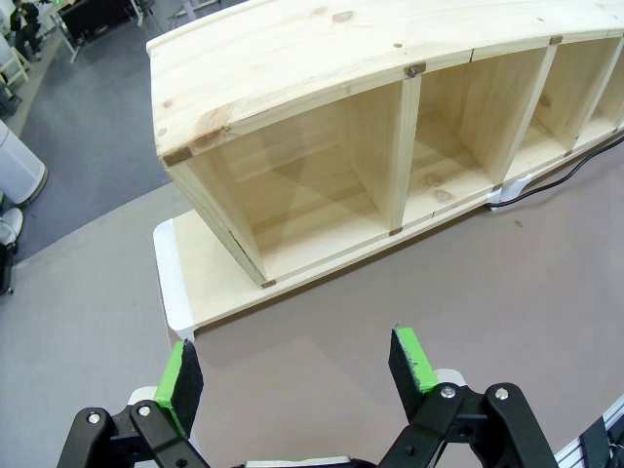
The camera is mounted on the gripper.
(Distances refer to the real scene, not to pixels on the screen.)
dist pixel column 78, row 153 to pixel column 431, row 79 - 206.1cm
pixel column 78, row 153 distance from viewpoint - 177.9cm
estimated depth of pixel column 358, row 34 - 27.5cm
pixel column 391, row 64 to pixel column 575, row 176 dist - 53.8cm
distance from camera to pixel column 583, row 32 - 25.5cm
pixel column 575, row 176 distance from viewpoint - 54.5cm
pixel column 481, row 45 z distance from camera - 24.9cm
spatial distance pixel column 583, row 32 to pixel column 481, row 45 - 16.6cm
